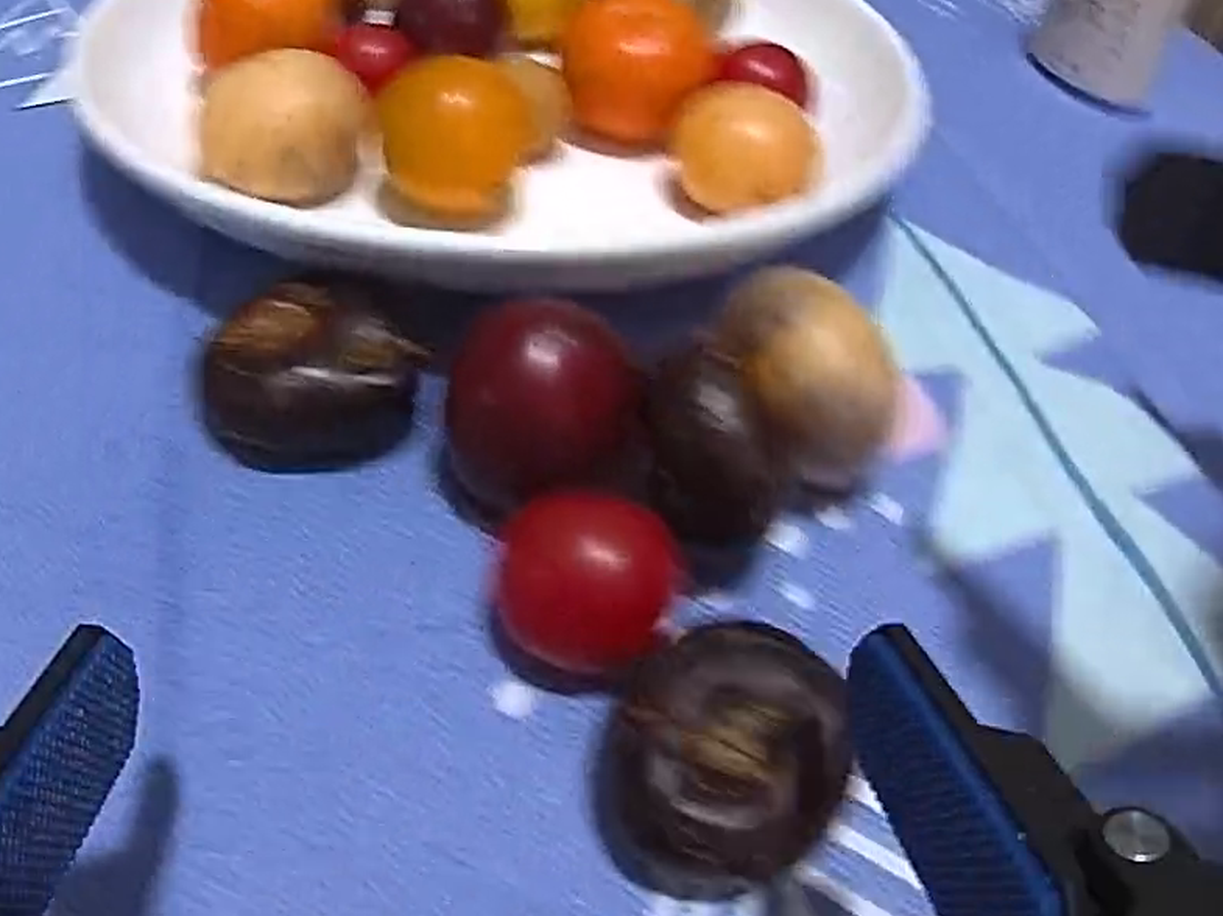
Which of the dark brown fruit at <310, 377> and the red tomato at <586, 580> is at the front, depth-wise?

The red tomato

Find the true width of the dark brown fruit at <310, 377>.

4 cm

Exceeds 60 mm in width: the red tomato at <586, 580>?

No

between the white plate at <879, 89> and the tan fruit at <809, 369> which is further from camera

The white plate

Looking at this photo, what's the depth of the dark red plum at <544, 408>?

17 cm

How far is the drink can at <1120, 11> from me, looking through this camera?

31 cm

